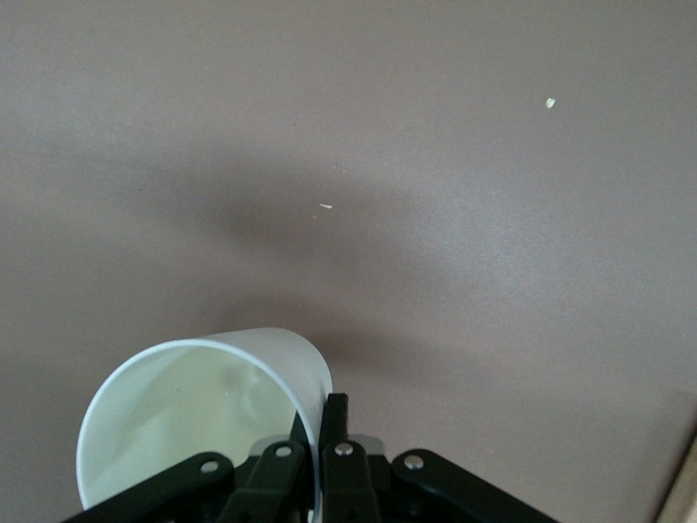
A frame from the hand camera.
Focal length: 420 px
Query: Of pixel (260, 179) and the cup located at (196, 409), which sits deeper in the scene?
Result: pixel (260, 179)
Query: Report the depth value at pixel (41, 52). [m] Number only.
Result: 0.227
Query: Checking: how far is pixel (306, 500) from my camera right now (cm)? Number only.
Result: 11.8
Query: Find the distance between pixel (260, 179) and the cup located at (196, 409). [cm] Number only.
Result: 11.9
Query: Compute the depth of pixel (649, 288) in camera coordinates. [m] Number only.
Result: 0.218
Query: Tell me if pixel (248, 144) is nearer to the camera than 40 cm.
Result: Yes.
